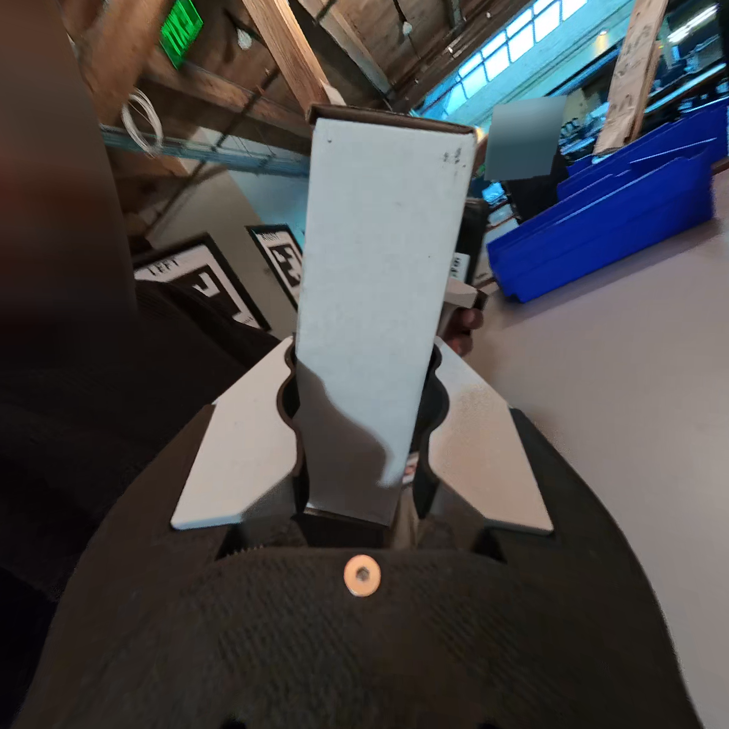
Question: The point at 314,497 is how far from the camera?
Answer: 0.138 m

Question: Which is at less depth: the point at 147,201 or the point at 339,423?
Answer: the point at 339,423

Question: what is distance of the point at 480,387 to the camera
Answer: 0.099 m

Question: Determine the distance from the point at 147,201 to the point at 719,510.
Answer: 5.860 m

